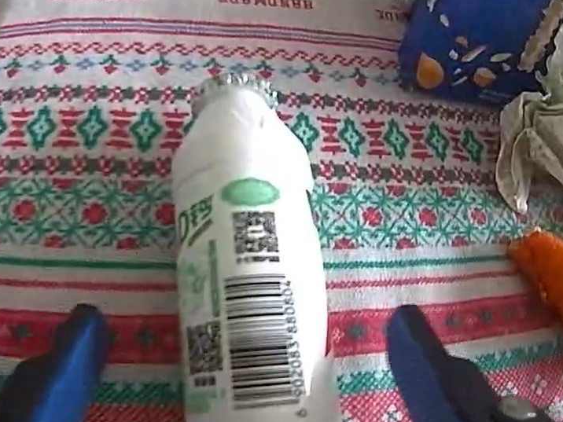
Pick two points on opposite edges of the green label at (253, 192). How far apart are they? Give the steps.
Real size ≈ 1.3 cm
Edge pixels: (221, 192), (278, 192)
Size in the image = 278 - 221 = 57 px
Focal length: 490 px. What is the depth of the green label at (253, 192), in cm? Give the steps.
Depth = focal length * real size / size in the image = 490 * 1.3 / 57 = 11.2 cm
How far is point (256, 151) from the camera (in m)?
0.117
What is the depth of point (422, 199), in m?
0.160
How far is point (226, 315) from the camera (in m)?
0.099
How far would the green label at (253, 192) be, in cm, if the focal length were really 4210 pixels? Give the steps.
Depth = focal length * real size / size in the image = 4210 * 1.3 / 57 = 96.0 cm
